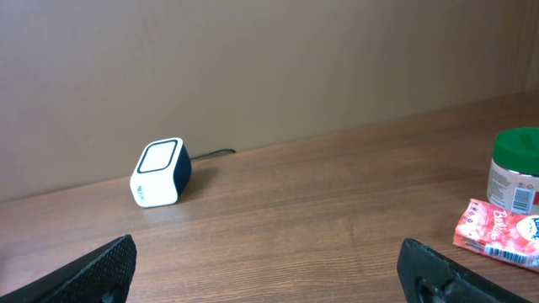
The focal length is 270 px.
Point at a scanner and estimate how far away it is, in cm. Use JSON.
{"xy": [158, 172], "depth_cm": 49.2}
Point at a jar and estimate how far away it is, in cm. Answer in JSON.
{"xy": [515, 172], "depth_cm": 27.6}
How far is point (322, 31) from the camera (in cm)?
52.4
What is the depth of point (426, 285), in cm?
7.9
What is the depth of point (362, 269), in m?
0.291
